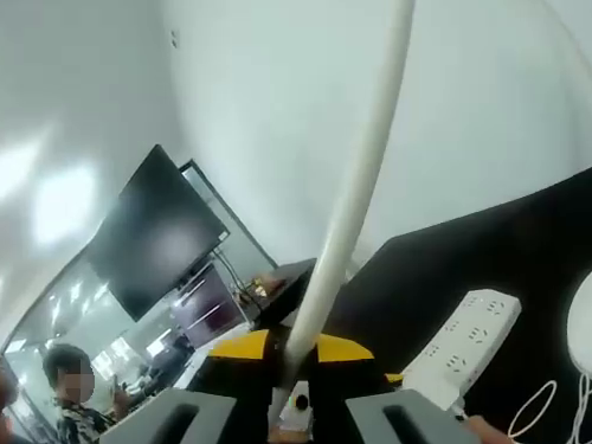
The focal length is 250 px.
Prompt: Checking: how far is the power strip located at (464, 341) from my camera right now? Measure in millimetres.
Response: Its depth is about 223 mm.

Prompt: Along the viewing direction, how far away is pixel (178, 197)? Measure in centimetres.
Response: I'd say 65.8 cm.

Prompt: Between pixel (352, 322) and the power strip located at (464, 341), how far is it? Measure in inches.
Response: Looks like 13.8 in.

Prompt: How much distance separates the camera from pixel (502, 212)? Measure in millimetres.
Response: Approximately 400 mm.

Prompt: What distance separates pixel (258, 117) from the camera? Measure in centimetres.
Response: That's 103.5 cm.

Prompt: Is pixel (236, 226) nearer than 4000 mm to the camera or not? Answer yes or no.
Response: yes

